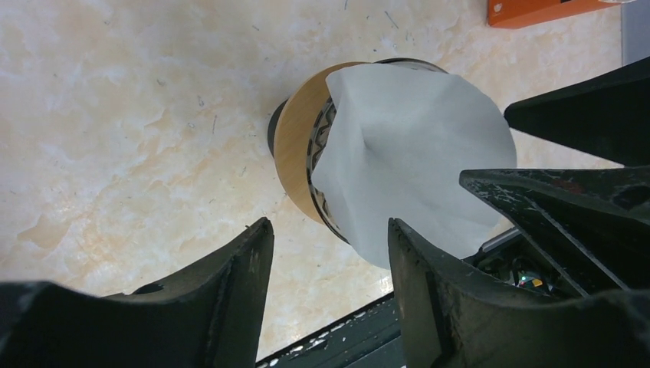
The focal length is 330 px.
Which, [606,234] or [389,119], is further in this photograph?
[389,119]

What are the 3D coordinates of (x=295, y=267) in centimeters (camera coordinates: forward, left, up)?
(40.0, 4.2, -10.1)

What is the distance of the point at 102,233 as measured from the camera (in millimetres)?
323

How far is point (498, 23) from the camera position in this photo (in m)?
0.399

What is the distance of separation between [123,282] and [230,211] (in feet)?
0.422

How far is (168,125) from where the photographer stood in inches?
12.68

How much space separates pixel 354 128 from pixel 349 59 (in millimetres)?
243

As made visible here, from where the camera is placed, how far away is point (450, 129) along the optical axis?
0.153 meters

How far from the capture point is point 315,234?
1.307ft

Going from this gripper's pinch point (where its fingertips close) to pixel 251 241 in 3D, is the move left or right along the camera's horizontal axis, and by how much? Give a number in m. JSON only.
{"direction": "left", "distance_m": 0.026}

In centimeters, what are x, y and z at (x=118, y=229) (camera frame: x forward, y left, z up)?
(32.7, 21.1, -4.5)

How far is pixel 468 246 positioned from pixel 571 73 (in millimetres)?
452

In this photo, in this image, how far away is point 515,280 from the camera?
502mm

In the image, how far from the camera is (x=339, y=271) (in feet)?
1.379

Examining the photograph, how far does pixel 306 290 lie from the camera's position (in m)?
0.411

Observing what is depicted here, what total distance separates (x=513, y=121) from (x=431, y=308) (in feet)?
0.425

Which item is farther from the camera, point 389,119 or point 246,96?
point 246,96

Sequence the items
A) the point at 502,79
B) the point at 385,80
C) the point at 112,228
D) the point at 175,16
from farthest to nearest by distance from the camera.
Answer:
the point at 502,79, the point at 112,228, the point at 175,16, the point at 385,80

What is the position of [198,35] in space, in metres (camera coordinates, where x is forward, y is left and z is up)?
(0.314, 0.126, 0.142)

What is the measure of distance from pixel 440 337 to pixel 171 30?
13.31 inches

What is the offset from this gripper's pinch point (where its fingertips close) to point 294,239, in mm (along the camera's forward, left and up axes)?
(242, 42, -46)

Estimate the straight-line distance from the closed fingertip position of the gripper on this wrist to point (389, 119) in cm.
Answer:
5.6

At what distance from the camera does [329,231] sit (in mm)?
404

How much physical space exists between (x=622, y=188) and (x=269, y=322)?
1.267 ft

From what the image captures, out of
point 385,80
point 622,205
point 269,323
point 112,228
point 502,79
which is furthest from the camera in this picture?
point 502,79

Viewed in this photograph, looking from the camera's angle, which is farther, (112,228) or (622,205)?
(112,228)

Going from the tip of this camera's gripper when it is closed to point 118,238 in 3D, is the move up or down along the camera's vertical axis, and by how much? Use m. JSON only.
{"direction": "down", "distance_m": 0.035}
